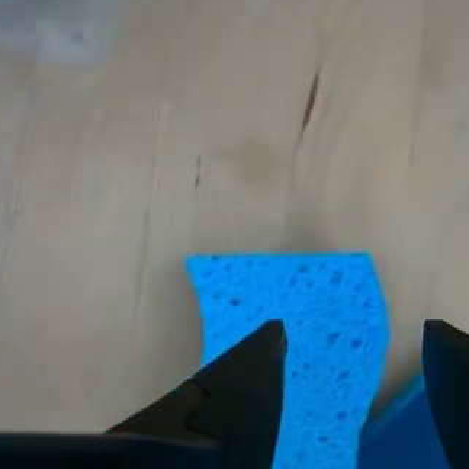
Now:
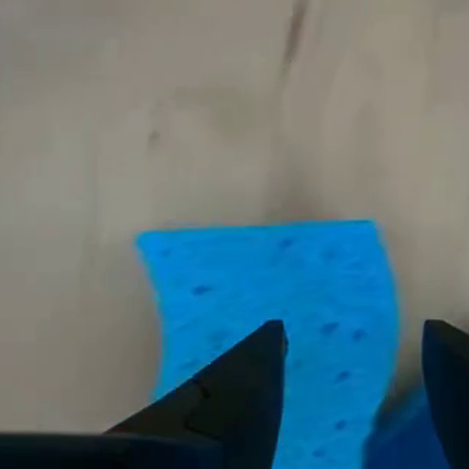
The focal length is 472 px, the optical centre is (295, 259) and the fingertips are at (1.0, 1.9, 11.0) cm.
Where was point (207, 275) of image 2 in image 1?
[237, 291]
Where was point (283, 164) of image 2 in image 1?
[299, 205]
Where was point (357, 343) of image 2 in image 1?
[355, 349]
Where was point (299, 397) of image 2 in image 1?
[310, 391]
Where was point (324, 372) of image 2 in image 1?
[329, 372]
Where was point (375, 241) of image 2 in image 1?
[371, 269]
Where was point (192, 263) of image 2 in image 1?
[225, 282]
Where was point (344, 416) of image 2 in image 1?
[345, 407]
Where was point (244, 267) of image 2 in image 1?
[270, 285]
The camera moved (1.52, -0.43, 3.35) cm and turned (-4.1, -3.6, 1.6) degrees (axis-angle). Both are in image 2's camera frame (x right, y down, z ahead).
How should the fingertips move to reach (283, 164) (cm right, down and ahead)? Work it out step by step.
Match in image 1: (299, 205)
Lens distortion: small
With the camera's turn undone = (299, 205) rotated by (4.1, 3.6, -1.6) degrees = (327, 170)
Shift in x = 327 - 283 = 44 px
Pixels from centre = 327 - 295 = 32 px
Depth = (focal length × move right - pixels from centre × move ahead) / shift = (472 × 1.52 - 32 × 3.35) / 44 = (717.44 - 107.2) / 44 = 610.24 / 44 = 13.9 cm
Right of the camera = (x - centre x) × depth / focal length = (283 - 295) × 13.9 / 472 = -0.4 cm
Down from the camera = (y - centre y) × depth / focal length = (164 - 259) × 13.9 / 472 = -2.8 cm
Offset = (right, down, depth) - fingertips = (-0.4, -2.8, 13.9) - (1.0, 1.9, 11.0) = (-1.4, -4.7, 2.9) cm
Between the fingers? no
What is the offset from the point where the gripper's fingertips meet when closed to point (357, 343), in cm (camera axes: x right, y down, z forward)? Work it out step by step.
Match in image 1: (355, 349)
Lens distortion: small
With the camera's turn undone = (355, 349) rotated by (4.1, 3.6, -1.6) degrees = (387, 313)
Shift in x = 387 - 357 = 30 px
Pixels from centre = 387 - 295 = 92 px
Depth = (focal length × move right - pixels from centre × move ahead) / shift = (472 × 1.52 - 92 × 3.35) / 30 = (717.44 - 308.2) / 30 = 409.24 / 30 = 13.6 cm
Right of the camera = (x - centre x) × depth / focal length = (357 - 295) × 13.6 / 472 = 1.8 cm
Down from the camera = (y - centre y) × depth / focal length = (343 - 259) × 13.6 / 472 = 2.4 cm
Offset = (right, down, depth) - fingertips = (1.8, 2.4, 13.6) - (1.0, 1.9, 11.0) = (0.8, 0.5, 2.6) cm
Between the fingers? no
